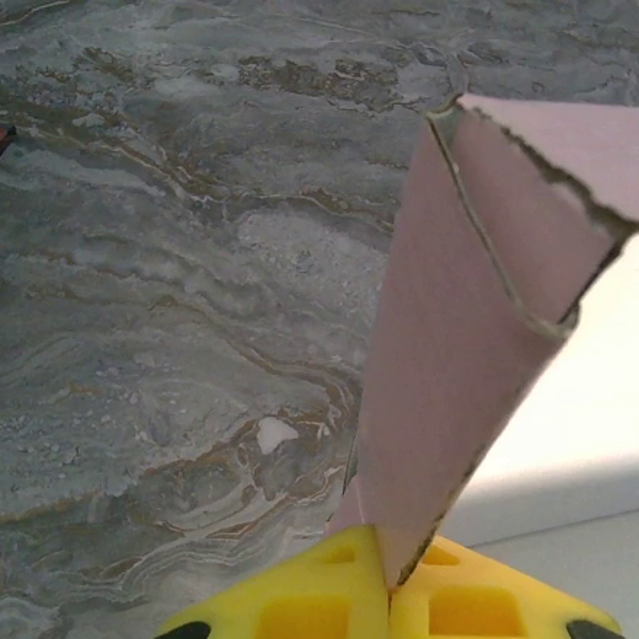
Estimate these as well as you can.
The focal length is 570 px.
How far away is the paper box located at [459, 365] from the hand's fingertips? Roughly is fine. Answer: 5 cm
